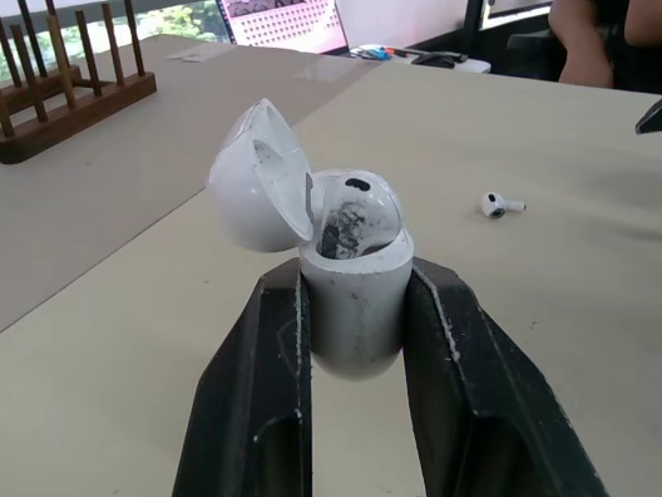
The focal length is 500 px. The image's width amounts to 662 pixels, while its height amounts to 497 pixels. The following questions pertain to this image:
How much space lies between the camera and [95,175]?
356 millimetres

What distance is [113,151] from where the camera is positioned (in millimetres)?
391

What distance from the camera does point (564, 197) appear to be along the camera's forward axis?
335mm

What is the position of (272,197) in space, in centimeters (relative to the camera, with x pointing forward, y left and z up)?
(7.8, 0.9, 0.8)

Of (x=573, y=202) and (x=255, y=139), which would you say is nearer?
(x=255, y=139)

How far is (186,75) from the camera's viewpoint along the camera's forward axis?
56.4cm

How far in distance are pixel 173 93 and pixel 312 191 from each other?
0.473m

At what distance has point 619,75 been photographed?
867 millimetres

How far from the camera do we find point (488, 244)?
0.287 m

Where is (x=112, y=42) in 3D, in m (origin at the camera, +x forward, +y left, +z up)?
(0.460, 0.209, 0.197)

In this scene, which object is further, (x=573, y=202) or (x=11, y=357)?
(x=573, y=202)

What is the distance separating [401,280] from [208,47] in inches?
26.53

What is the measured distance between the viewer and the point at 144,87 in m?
0.496

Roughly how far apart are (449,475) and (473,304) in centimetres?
2.5

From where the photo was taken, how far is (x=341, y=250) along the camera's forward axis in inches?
3.36

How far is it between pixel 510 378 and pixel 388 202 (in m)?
0.037

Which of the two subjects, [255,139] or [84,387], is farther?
[84,387]

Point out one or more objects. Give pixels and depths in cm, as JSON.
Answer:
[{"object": "earbud", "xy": [495, 205], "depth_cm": 30.6}, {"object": "case", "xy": [351, 283], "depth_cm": 7.9}, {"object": "person", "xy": [640, 6], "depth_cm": 82.4}]
